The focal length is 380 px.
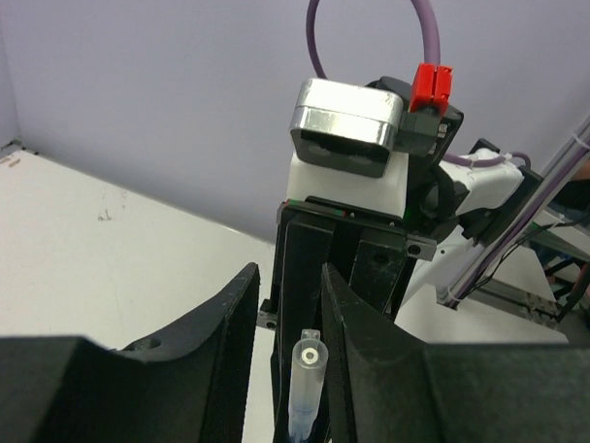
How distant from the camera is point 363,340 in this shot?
2.95 inches

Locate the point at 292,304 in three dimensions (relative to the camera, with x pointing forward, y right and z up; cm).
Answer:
(18.0, -0.1, -3.9)

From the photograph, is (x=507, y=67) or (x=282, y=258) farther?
(x=507, y=67)

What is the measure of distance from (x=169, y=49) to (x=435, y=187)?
0.582 m

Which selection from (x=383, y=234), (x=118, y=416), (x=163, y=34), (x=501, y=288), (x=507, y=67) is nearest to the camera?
(x=118, y=416)

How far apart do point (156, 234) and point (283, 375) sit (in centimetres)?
63.1

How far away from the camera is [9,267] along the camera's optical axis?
0.613 m

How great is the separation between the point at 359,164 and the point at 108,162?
0.828 m

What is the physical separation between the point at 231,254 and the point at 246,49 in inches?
15.16

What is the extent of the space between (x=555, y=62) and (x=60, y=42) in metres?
0.852

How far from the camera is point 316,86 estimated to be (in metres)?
0.149

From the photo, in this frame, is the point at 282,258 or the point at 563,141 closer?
the point at 282,258

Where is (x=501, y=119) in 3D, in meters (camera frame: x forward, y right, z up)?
(0.613, 0.342, 0.168)

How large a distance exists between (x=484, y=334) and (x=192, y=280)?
0.619 meters

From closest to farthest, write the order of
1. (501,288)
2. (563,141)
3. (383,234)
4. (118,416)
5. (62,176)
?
1. (118,416)
2. (383,234)
3. (563,141)
4. (62,176)
5. (501,288)

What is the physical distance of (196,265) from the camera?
725 mm

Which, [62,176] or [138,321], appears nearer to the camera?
[138,321]

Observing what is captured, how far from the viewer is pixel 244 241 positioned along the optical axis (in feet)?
2.665

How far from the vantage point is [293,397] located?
0.168 m

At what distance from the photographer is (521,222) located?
0.673 meters

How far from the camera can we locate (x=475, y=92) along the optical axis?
0.599 metres

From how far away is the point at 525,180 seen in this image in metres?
0.452

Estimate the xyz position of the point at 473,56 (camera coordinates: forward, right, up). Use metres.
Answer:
(0.571, 0.275, 0.254)
